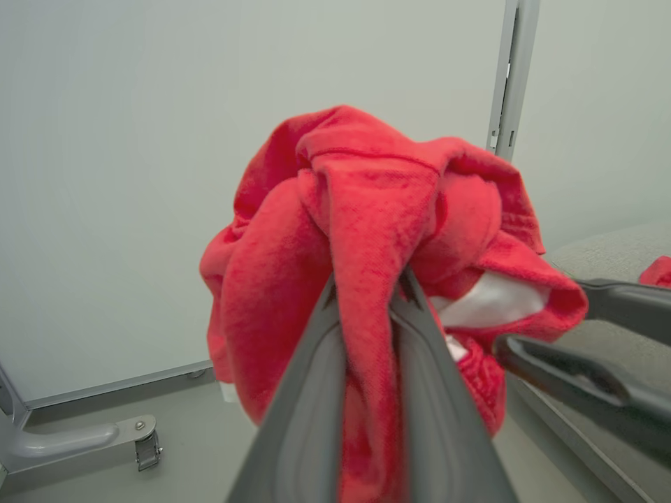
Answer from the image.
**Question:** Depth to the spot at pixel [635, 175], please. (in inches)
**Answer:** 36.2 inches

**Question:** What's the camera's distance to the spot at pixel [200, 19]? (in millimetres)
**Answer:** 468 millimetres

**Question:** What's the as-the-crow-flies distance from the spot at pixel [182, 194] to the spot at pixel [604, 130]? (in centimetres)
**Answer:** 99.9 centimetres

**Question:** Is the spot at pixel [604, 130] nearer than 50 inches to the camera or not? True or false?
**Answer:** true

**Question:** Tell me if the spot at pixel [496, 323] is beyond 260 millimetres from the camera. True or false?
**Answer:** false

